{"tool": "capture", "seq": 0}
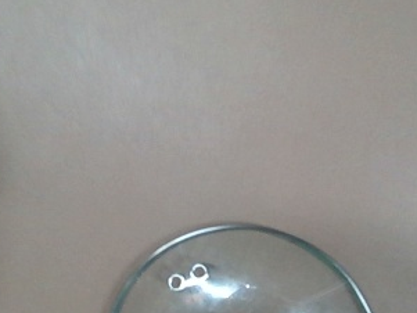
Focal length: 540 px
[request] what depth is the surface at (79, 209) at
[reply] 47.0 cm.
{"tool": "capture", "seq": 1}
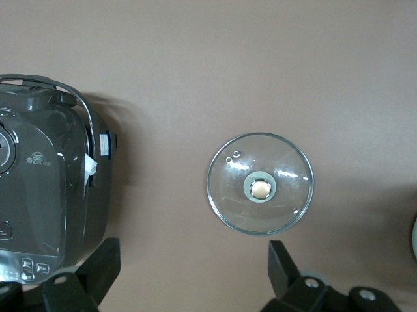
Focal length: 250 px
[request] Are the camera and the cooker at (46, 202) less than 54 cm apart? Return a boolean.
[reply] True
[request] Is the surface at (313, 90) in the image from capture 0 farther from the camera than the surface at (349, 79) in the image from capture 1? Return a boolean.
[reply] False
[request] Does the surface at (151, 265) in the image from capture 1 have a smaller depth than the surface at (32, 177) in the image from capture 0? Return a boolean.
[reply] False
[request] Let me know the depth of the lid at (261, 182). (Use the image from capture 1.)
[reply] 52.8 cm.
